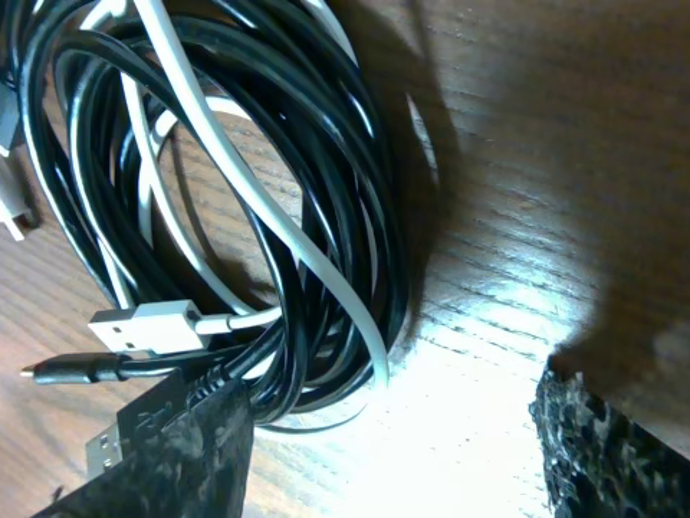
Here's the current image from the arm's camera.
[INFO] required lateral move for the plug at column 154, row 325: left
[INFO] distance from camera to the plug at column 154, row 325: 10.6 cm
